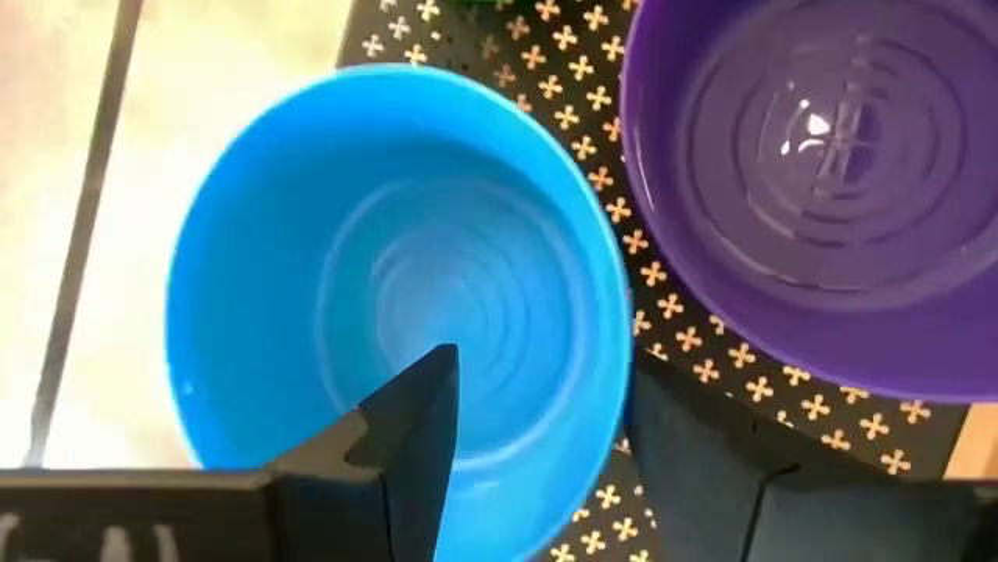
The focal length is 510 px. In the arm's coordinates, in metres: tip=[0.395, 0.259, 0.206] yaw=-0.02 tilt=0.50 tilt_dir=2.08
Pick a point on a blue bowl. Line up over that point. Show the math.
Blue bowl: pixel (390, 267)
Going straight down, the gripper lands at: (565, 365)
Gap right in the image: about -0.050 m
Gap up in the image: about 0.028 m
Image right, in the arm's axes = (cos(yaw), sin(yaw)) = (cos(-0.02), sin(-0.02)) = (1.000, -0.020)
Image up, in the arm's axes = (-sin(yaw), cos(yaw)) = (0.020, 1.000)
Move = gap right * image right + gap up * image up = -0.050 * (1.000, -0.020) + 0.028 * (0.020, 1.000) = (-0.049, 0.029) m
New position = tip + move = (0.395, 0.259) + (-0.049, 0.029) = (0.346, 0.288) m
Distance to move = sqrt((-0.049)^2 + 0.029^2) = 0.057 m
Already lined up (within 0.02 m)? 0.057 >= 0.02, so no
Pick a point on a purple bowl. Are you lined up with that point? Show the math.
Purple bowl: pixel (825, 172)
Going straight down, the gripper lands at: (565, 365)
Gap right in the image: about 0.070 m
Gap up in the image: about 0.052 m
Image right, in the arm's axes = (cos(yaw), sin(yaw)) = (cos(-0.02), sin(-0.02)) = (1.000, -0.020)
Image up, in the arm's axes = (-sin(yaw), cos(yaw)) = (0.020, 1.000)
Move = gap right * image right + gap up * image up = 0.070 * (1.000, -0.020) + 0.052 * (0.020, 1.000) = (0.071, 0.051) m
New position = tip + move = (0.395, 0.259) + (0.071, 0.051) = (0.466, 0.310) m
Distance to move = sqrt(0.071^2 + 0.051^2) = 0.087 m
Lined up (within 0.02 m)? 0.087 >= 0.02, so no
